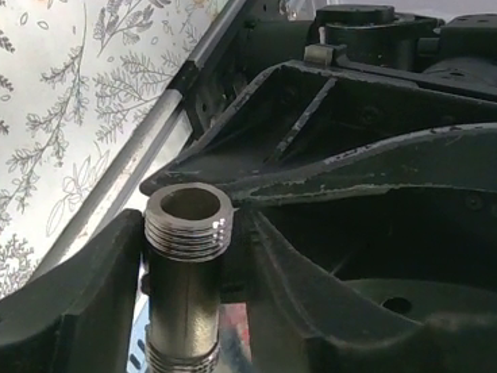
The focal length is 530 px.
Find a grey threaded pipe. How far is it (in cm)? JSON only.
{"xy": [176, 345], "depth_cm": 13.4}
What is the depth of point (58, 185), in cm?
27.5
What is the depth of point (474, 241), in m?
0.168
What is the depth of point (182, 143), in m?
0.386
